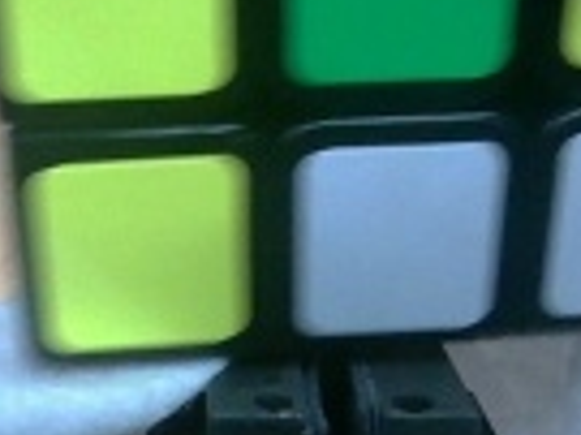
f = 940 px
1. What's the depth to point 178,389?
about 0.101 meters
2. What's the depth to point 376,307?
about 0.063 meters
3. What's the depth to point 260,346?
about 0.063 meters
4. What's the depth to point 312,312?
about 0.062 meters
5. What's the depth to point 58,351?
about 0.060 meters
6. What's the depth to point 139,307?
about 0.060 meters
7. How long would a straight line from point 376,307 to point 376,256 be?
about 0.004 meters
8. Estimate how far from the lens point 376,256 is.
about 0.061 meters
